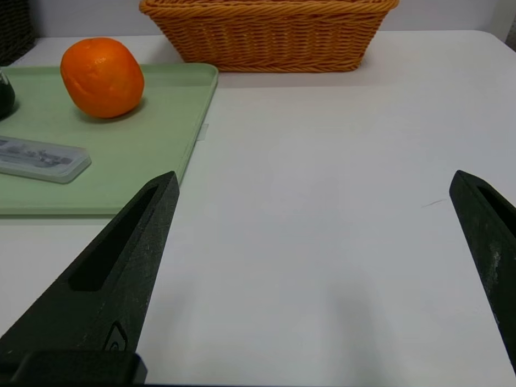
Not the length, the width: how wide is the orange fruit at pixel 99,68?
a: 4cm b: 7cm
b
Estimate the camera's range to the orange fruit at pixel 99,68.
a: 33cm b: 17cm c: 8cm
a
What's the distance between the orange fruit at pixel 99,68 and the green tray at pixel 138,144?
a: 17cm b: 8cm c: 37cm
b
